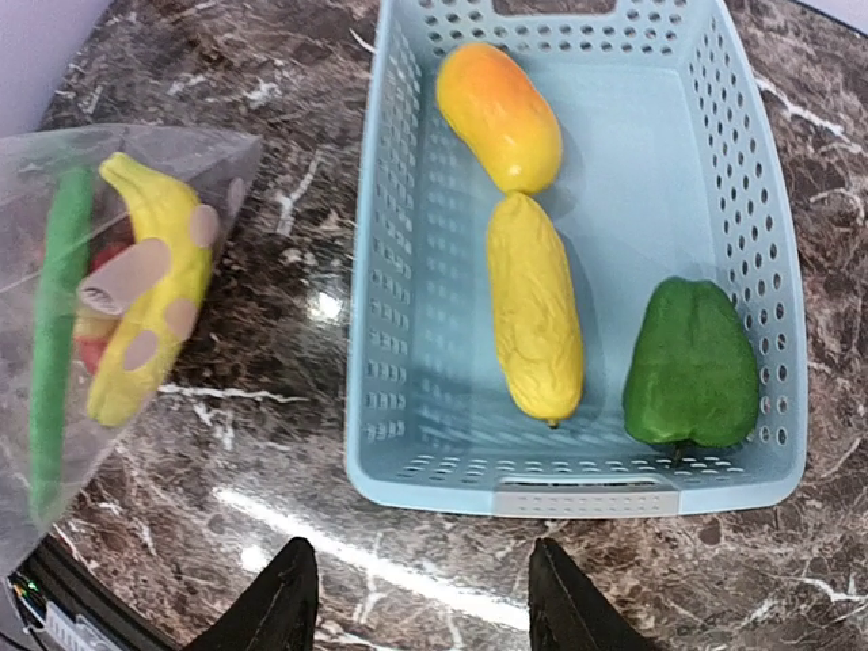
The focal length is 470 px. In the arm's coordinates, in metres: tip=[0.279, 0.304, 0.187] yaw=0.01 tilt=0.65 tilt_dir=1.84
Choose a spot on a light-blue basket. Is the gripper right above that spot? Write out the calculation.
Light-blue basket: pixel (570, 498)
Going straight down, the gripper lands at: (466, 491)
Gap right in the picture ≈ 0.043 m
Gap up in the picture ≈ -0.003 m
Picture right, in the arm's axes = (cos(yaw), sin(yaw)) = (cos(0.01), sin(0.01)) = (1.000, 0.010)
Picture up, in the arm's axes = (-sin(yaw), cos(yaw)) = (-0.010, 1.000)
Move = gap right * picture right + gap up * picture up = 0.043 * (1.000, 0.010) + (-0.003) * (-0.010, 1.000) = (0.043, -0.003) m
Goal = tip + move = (0.279, 0.304) + (0.043, -0.003) = (0.322, 0.301) m
Length of the move = sqrt(0.043^2 + (-0.003)^2) = 0.043 m
Lined up (within 0.02 m)? 0.043 >= 0.02, so no
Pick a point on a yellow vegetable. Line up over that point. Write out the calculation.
Yellow vegetable: pixel (535, 309)
Going straight down, the gripper lands at: (466, 491)
Gap right in the picture ≈ 0.032 m
Gap up in the picture ≈ 0.082 m
Picture right, in the arm's axes = (cos(yaw), sin(yaw)) = (cos(0.01), sin(0.01)) = (1.000, 0.010)
Picture up, in the arm's axes = (-sin(yaw), cos(yaw)) = (-0.010, 1.000)
Move = gap right * picture right + gap up * picture up = 0.032 * (1.000, 0.010) + 0.082 * (-0.010, 1.000) = (0.031, 0.082) m
Goal = tip + move = (0.279, 0.304) + (0.031, 0.082) = (0.310, 0.386) m
Length of the move = sqrt(0.031^2 + 0.082^2) = 0.088 m
Lined up before the move (within 0.02 m)? 0.088 >= 0.02, so no
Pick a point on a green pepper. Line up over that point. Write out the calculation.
Green pepper: pixel (693, 365)
Going straight down, the gripper lands at: (466, 491)
Gap right in the picture ≈ 0.106 m
Gap up in the picture ≈ 0.050 m
Picture right, in the arm's axes = (cos(yaw), sin(yaw)) = (cos(0.01), sin(0.01)) = (1.000, 0.010)
Picture up, in the arm's axes = (-sin(yaw), cos(yaw)) = (-0.010, 1.000)
Move = gap right * picture right + gap up * picture up = 0.106 * (1.000, 0.010) + 0.050 * (-0.010, 1.000) = (0.105, 0.051) m
Goal = tip + move = (0.279, 0.304) + (0.105, 0.051) = (0.384, 0.355) m
Length of the move = sqrt(0.105^2 + 0.051^2) = 0.117 m
Lined up before the move (within 0.02 m)? 0.117 >= 0.02, so no
